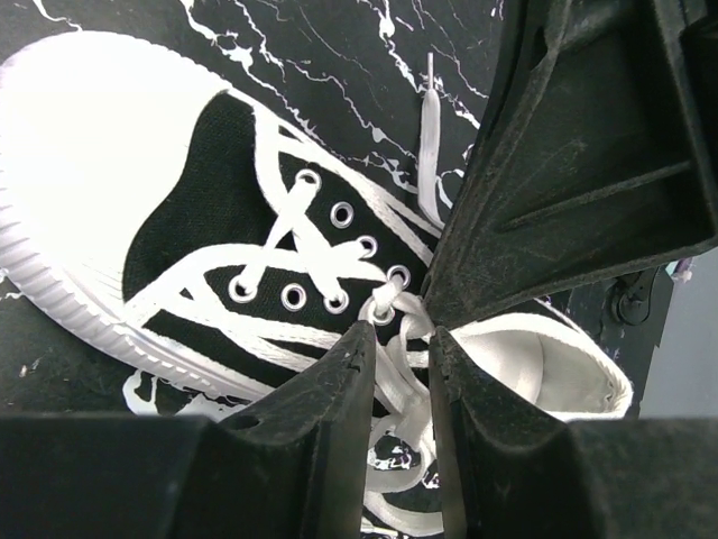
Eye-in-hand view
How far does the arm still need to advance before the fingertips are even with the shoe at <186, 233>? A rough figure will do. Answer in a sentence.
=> The approach-axis offset between the TCP and the shoe at <186, 233> is 2 centimeters.
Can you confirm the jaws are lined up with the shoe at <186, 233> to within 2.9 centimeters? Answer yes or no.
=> no
